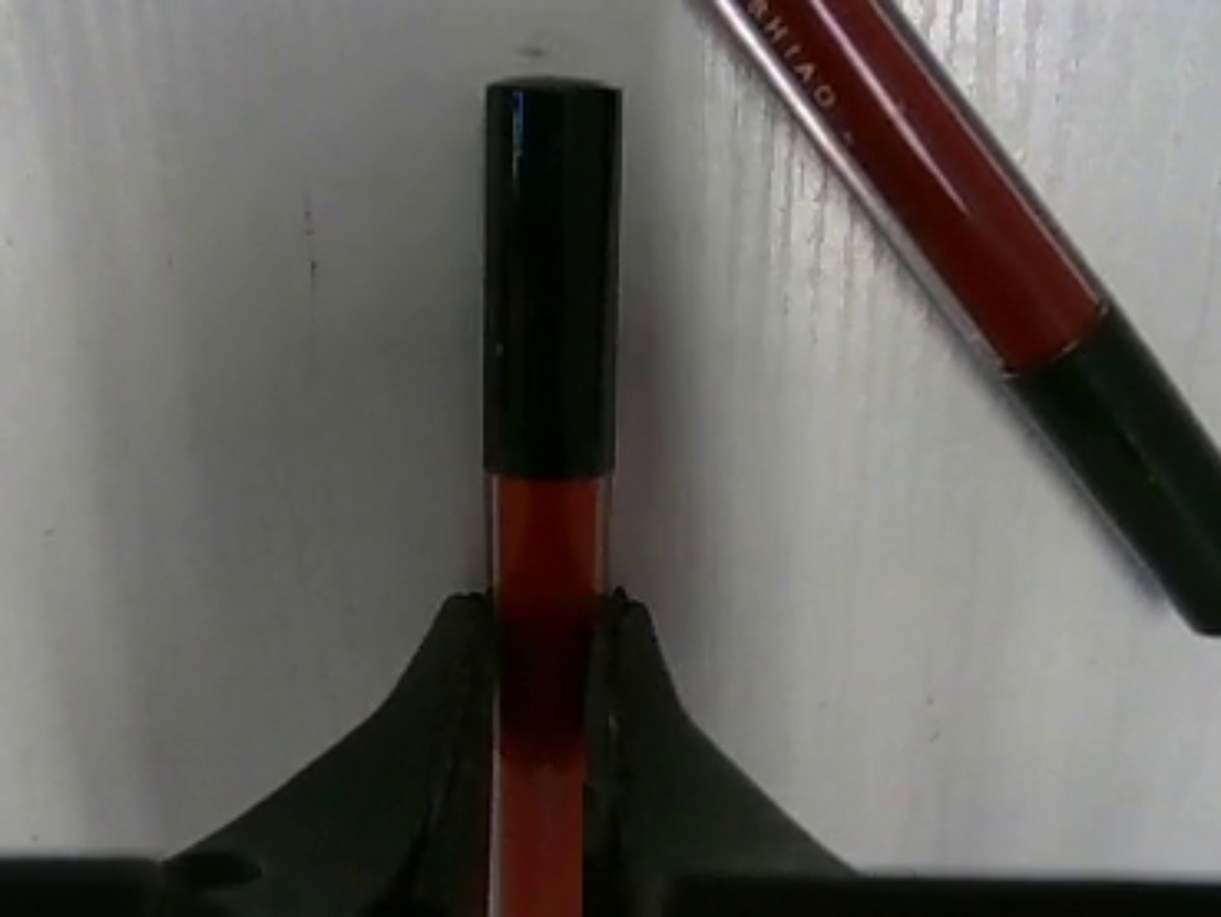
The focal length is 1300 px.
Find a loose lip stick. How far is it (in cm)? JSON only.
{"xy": [941, 183], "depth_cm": 12.2}
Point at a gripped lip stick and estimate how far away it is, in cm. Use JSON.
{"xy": [547, 332], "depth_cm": 12.4}
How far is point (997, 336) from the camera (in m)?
0.127
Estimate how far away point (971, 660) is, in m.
0.148
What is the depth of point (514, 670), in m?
0.134
